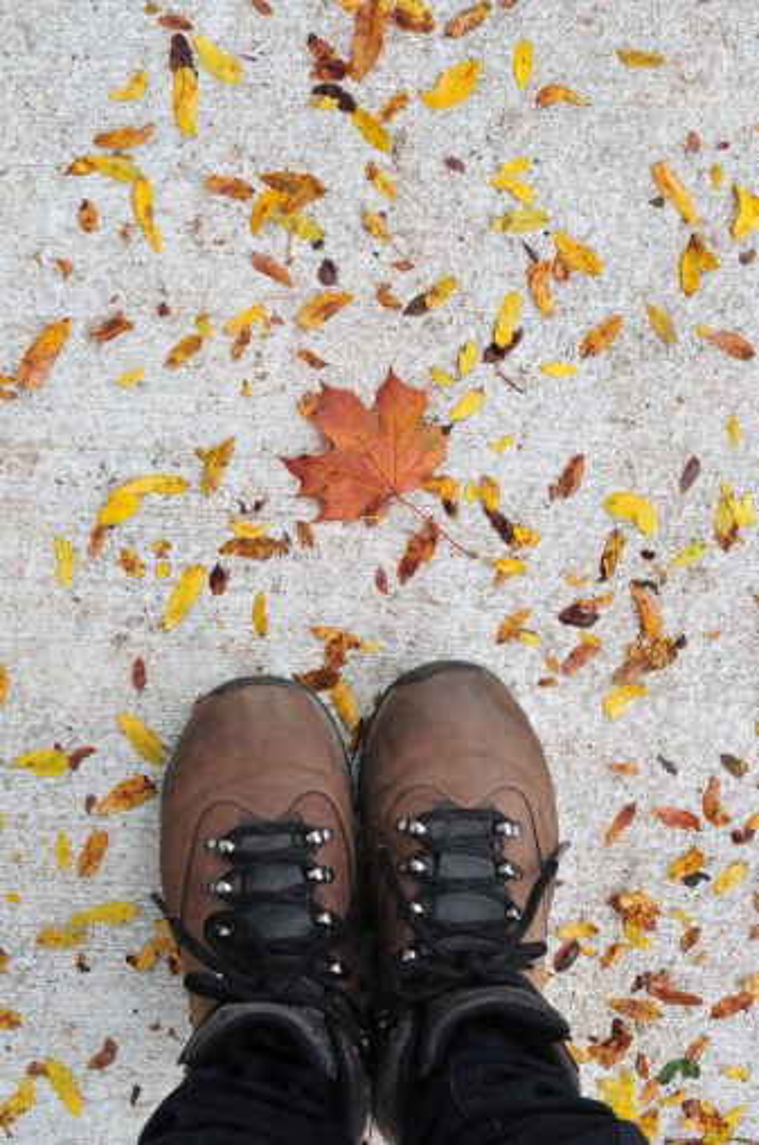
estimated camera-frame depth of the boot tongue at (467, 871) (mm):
707
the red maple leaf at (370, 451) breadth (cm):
9.1
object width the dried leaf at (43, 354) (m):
0.018
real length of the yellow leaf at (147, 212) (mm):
46
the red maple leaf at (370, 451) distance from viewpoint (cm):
73.2
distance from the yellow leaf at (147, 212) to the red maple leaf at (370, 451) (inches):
7.8
